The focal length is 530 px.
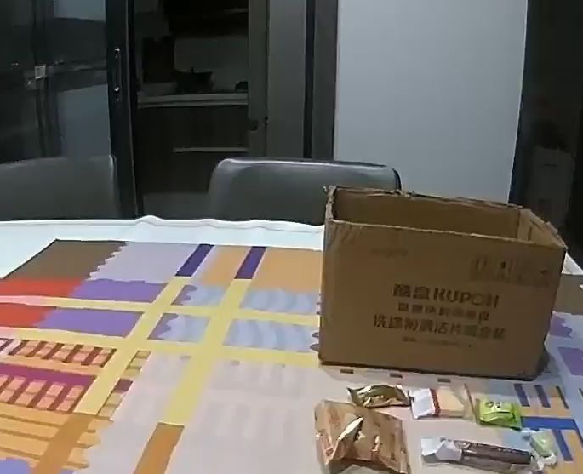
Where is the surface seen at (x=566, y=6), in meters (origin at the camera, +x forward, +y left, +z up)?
(3.187, -1.955, 1.782)

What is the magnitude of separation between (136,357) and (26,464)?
18.1 centimetres

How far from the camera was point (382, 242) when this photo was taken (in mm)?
466

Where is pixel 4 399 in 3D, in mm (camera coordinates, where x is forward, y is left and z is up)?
(445, 286, -149)

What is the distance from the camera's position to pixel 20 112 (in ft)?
6.10

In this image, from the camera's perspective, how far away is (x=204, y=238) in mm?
887

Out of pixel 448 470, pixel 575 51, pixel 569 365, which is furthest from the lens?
pixel 575 51

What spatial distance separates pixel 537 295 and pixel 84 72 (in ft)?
5.88

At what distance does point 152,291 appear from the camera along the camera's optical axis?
681 mm

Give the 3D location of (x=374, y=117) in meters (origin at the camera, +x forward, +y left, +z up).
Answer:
(1.617, -0.260, 0.385)

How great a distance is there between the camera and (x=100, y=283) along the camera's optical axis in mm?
705

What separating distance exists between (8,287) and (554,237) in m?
0.72

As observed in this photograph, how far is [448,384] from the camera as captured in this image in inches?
19.24

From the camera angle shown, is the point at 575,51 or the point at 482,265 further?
the point at 575,51

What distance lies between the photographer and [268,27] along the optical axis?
1773 millimetres

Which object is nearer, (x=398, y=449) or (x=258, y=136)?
(x=398, y=449)

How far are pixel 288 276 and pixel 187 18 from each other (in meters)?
3.43

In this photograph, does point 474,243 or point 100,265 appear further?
point 100,265

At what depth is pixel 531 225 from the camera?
54.4cm

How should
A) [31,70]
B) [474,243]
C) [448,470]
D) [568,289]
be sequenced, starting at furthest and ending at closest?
[31,70]
[568,289]
[474,243]
[448,470]

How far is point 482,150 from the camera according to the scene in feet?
5.27

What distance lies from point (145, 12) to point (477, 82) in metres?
2.91

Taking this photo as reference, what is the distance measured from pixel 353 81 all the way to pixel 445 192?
46.3 cm
